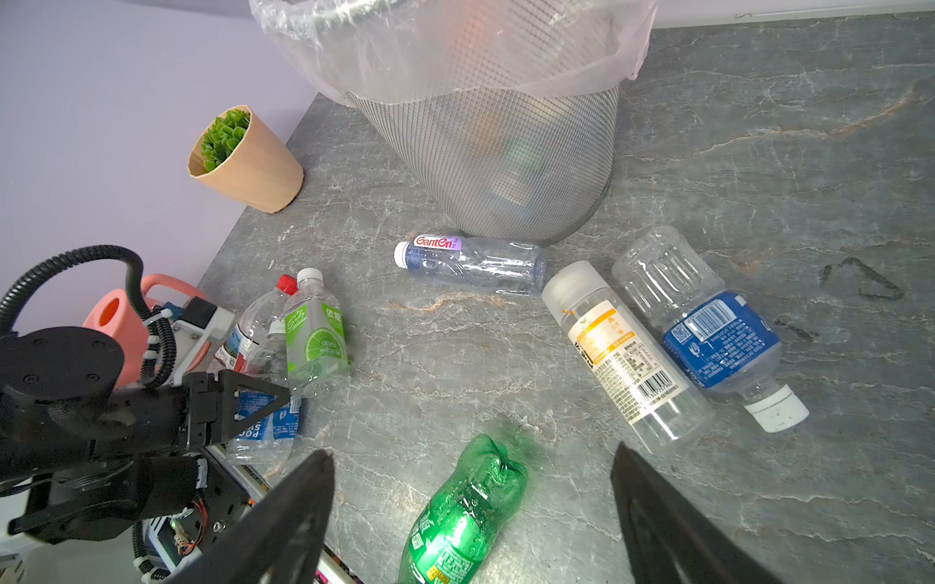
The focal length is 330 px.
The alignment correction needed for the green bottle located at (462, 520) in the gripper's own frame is 0.006 m to the left and 0.189 m down.
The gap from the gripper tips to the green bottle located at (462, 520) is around 0.210 m.
